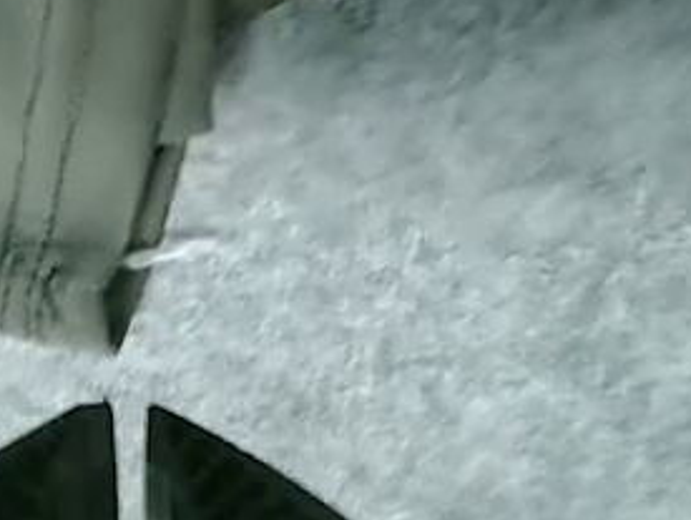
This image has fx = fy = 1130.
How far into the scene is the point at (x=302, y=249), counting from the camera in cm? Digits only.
18.8
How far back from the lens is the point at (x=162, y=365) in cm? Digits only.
19.4
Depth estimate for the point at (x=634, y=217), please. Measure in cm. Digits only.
19.0
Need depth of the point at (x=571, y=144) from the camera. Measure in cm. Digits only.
18.5
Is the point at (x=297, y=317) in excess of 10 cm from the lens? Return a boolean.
true
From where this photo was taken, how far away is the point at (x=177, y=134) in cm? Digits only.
16.4
